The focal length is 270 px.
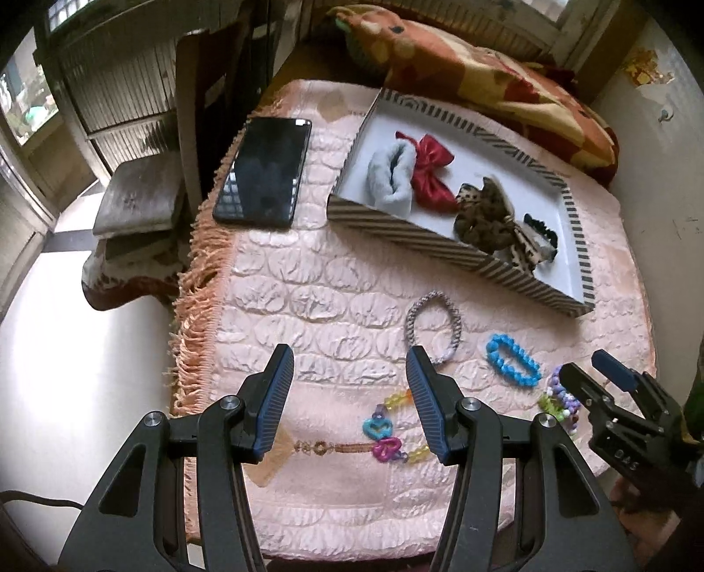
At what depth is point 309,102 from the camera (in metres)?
0.293

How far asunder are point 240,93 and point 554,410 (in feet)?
2.408

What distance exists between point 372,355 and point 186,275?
6.55 inches

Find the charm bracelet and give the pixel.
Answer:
(387, 433)

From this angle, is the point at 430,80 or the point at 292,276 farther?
the point at 430,80

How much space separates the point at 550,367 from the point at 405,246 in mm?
208

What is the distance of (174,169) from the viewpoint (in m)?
0.544

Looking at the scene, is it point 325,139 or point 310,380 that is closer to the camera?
point 310,380

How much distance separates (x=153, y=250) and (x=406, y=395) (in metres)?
0.641

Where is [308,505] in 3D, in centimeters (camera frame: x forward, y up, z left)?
(15.0, -16.0, 3.0)

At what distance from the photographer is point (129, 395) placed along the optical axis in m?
0.754

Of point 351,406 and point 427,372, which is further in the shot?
point 351,406

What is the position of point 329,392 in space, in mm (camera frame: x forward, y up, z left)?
(186, -76, 14)

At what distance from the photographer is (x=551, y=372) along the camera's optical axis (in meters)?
0.222

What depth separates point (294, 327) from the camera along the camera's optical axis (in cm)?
19.9

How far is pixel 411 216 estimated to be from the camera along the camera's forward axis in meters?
0.254

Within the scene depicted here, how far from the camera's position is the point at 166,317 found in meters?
0.900

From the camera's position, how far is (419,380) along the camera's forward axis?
0.327 ft
